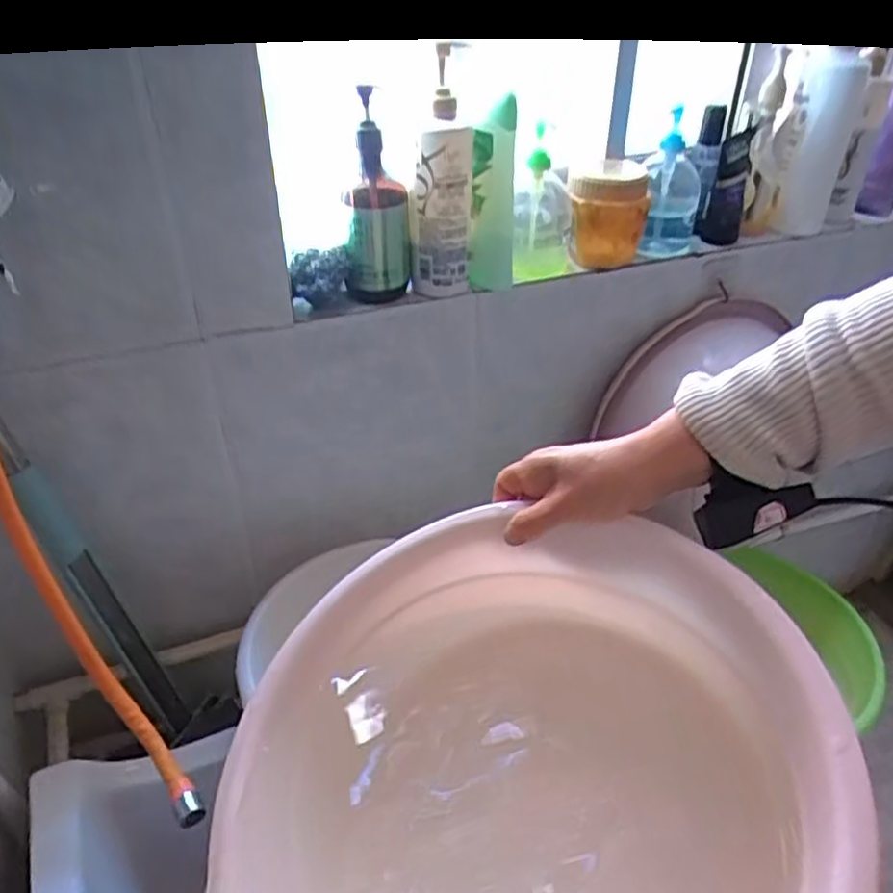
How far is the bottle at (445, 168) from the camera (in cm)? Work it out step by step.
Endpoints: (445, 40), (437, 297)
True size ≈ 26.5 cm
Size in the image = √((445 - 437)² + (297 - 40)²) = 257 px
Focal length ≈ 720 px
Depth = focal length · true size / size in the image = 720 · 26.5 / 257 = 74.2 cm
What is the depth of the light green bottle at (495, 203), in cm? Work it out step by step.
Endpoints: (495, 102), (489, 291)
True size ≈ 20.5 cm
Size in the image = √((495 - 489)² + (291 - 102)²) = 189 px
Depth = focal length · true size / size in the image = 720 · 20.5 / 189 = 78.1 cm
